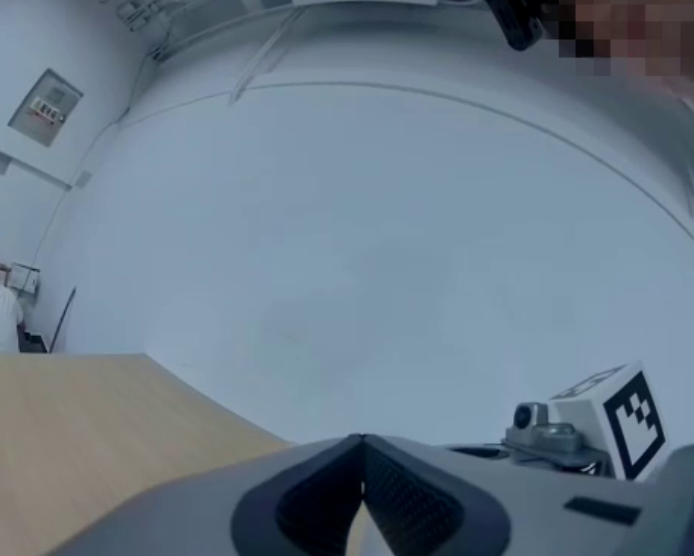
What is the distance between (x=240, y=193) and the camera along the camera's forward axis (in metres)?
0.83

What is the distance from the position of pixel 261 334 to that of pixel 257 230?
356mm

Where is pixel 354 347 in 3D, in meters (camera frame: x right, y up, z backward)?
(0.020, -0.190, -0.609)

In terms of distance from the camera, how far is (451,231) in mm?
649

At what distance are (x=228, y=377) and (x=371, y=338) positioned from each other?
1.583 ft

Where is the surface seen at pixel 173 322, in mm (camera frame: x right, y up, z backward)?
(-660, -145, -749)

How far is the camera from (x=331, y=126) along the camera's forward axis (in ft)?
2.77

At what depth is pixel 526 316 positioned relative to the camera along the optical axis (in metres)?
0.55

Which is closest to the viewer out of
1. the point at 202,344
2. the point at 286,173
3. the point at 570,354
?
the point at 570,354

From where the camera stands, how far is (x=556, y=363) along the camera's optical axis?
1.607ft

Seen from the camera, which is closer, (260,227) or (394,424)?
(394,424)

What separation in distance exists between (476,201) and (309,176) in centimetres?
55.5

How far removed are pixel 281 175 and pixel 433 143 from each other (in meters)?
0.55

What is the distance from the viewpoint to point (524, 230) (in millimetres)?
611

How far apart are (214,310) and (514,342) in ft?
3.10

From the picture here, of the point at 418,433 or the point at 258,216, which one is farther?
the point at 258,216

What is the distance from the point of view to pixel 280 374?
0.62 metres

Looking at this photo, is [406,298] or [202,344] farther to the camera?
[202,344]

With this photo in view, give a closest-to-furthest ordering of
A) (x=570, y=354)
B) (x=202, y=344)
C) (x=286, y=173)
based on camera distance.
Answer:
(x=570, y=354) < (x=202, y=344) < (x=286, y=173)

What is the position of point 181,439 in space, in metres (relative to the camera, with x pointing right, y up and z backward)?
(-0.398, -0.358, -0.387)

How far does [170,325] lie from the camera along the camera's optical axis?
74.9 cm

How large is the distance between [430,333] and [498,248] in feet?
1.09

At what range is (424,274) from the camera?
0.63 meters
